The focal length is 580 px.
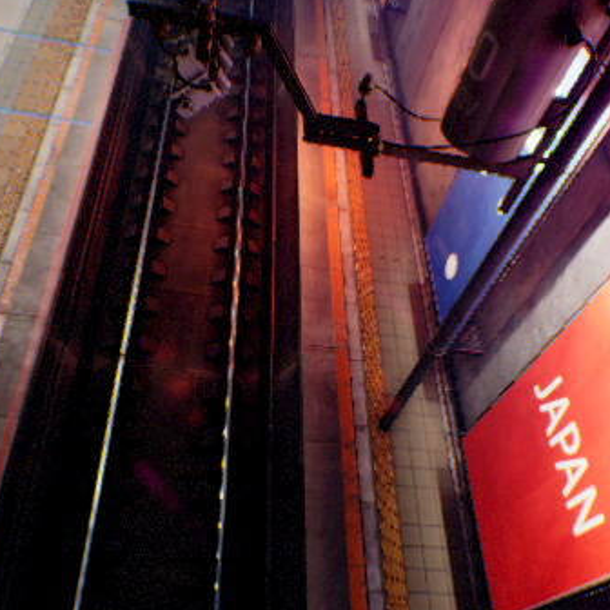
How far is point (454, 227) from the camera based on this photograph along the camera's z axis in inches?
390

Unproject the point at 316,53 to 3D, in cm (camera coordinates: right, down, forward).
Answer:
(31, -694, 1757)

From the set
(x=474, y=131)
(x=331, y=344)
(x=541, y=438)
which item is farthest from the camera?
(x=331, y=344)

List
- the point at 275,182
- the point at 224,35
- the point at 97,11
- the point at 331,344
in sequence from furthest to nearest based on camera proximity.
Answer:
the point at 97,11, the point at 275,182, the point at 331,344, the point at 224,35

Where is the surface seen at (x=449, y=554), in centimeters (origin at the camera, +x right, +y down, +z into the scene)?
(226, 393, 868)

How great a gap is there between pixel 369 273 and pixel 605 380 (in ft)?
22.7

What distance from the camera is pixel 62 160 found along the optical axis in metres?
12.6

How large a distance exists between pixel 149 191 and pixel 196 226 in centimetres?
153

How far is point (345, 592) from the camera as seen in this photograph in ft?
26.2

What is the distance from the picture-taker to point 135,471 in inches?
385

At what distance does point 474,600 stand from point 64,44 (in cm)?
1540

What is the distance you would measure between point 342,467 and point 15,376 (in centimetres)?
549

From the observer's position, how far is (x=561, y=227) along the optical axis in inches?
317

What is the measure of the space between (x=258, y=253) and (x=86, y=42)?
282 inches

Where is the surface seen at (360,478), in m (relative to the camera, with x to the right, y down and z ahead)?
(0.90, 2.87, 9.22)

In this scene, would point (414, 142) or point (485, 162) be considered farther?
point (414, 142)

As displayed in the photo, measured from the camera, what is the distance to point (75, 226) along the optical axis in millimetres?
11624

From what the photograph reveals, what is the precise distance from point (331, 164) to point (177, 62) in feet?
32.8

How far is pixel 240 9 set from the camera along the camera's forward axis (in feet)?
67.8

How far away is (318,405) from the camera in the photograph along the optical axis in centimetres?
999

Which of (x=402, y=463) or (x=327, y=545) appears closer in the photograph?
(x=327, y=545)

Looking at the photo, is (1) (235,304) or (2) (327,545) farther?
(1) (235,304)

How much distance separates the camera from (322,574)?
8092 mm
